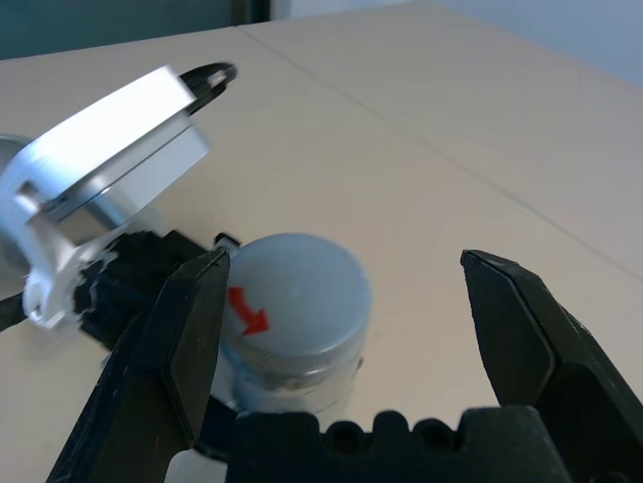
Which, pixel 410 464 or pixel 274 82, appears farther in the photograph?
pixel 274 82

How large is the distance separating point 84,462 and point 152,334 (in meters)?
0.03

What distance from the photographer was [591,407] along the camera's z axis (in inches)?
2.91

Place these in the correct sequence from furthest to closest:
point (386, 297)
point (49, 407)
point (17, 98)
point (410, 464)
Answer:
point (17, 98) > point (386, 297) > point (49, 407) > point (410, 464)

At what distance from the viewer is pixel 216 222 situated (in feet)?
1.27

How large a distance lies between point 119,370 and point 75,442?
1.4 centimetres

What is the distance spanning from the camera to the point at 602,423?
71 millimetres

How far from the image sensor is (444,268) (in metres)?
0.39

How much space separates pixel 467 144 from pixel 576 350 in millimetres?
523

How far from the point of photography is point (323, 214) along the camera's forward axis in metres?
0.42

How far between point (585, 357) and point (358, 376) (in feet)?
0.76

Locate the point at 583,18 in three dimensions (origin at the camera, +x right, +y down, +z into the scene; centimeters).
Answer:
(49.3, -42.0, 76.0)

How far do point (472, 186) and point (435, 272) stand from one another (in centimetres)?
16.1

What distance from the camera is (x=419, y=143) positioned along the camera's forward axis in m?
0.55

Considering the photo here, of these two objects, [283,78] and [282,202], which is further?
[283,78]

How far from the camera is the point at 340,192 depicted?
0.45m

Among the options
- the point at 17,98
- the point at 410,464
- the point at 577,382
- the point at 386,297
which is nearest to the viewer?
the point at 410,464

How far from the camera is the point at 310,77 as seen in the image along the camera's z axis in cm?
64.8

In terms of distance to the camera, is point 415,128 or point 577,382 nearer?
point 577,382

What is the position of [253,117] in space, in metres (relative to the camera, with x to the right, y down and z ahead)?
(-0.092, -0.166, 0.538)

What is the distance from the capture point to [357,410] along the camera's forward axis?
27.8 centimetres

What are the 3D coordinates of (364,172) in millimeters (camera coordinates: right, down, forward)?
(51, -82, 479)

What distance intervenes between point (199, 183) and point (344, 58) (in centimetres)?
43.4
